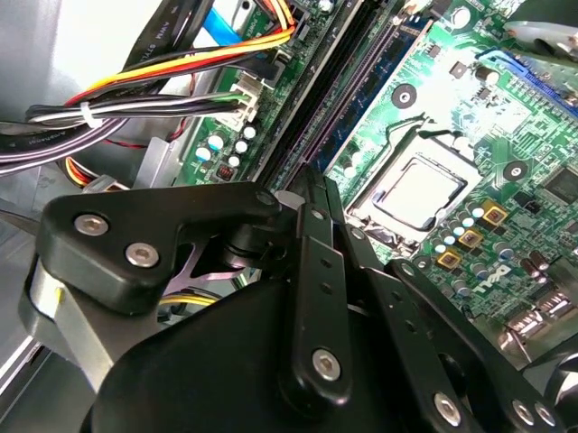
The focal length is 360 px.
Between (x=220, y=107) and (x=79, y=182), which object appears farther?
(x=79, y=182)

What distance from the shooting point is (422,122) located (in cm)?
17.8

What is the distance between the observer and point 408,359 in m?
0.073

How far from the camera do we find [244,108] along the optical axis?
0.159 m

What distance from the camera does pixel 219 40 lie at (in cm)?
12.9

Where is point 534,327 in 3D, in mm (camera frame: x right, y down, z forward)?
(166, 76, 238)

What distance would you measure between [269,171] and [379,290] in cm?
11.1

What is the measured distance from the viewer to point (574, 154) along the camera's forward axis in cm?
18.3

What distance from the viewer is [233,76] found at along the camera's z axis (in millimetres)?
171

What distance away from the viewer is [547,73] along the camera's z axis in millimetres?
135

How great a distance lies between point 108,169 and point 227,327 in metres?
0.185

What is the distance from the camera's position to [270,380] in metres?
0.064

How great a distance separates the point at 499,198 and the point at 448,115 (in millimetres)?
60

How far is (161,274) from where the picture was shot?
71 millimetres

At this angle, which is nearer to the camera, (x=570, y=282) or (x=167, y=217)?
(x=167, y=217)

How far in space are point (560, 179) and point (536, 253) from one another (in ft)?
0.164

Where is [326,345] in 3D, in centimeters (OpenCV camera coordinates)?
(0.7, 2.5, 6.7)

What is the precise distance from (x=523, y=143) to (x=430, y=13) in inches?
3.48

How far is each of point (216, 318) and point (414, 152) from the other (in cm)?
14.7

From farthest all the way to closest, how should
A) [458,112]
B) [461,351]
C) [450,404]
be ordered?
[458,112] → [461,351] → [450,404]

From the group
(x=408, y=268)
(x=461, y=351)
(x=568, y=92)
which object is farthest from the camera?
(x=568, y=92)

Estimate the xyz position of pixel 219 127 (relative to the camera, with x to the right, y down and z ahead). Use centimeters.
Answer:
(-3.5, -4.4, 18.3)

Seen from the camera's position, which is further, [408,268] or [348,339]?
[408,268]
